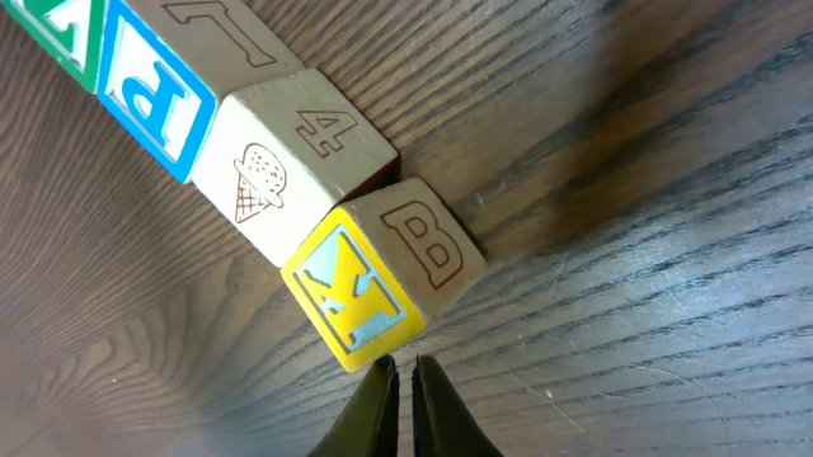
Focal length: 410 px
To grasp the whitish block located at (295,150), the gripper must open about 42 mm.
